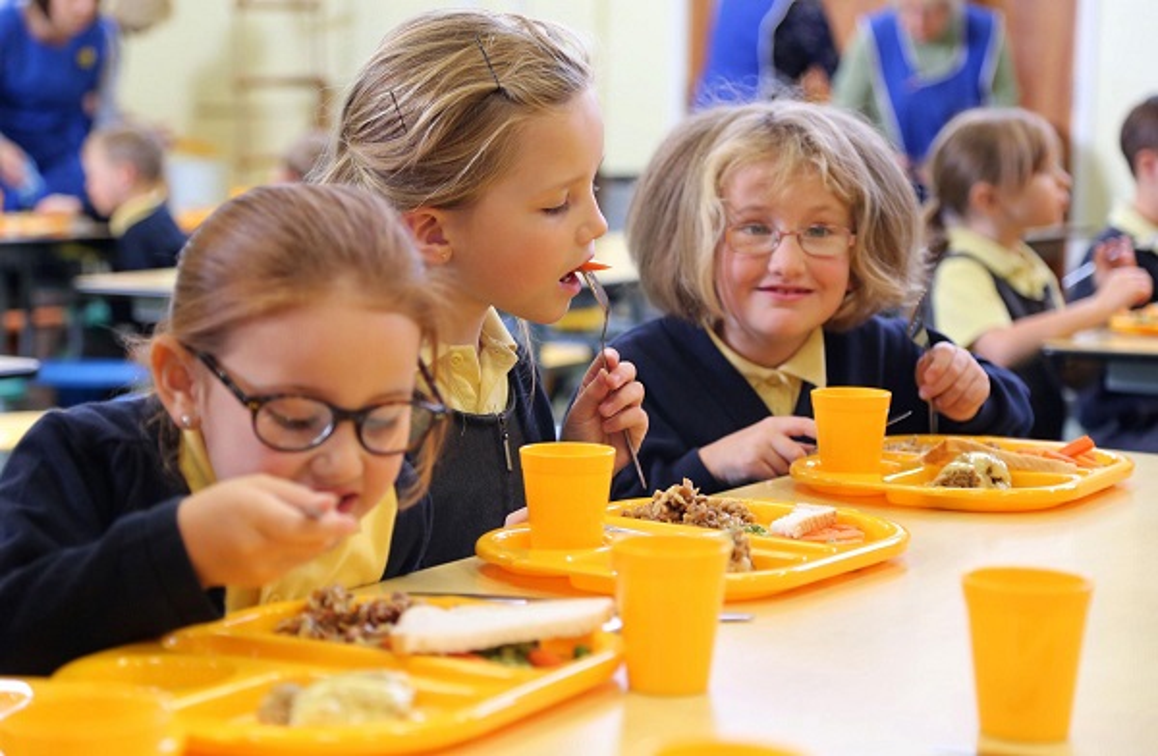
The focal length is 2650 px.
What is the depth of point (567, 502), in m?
1.745
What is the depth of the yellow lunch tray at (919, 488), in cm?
205.5
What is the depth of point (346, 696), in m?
1.356
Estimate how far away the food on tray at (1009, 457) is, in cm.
214.0
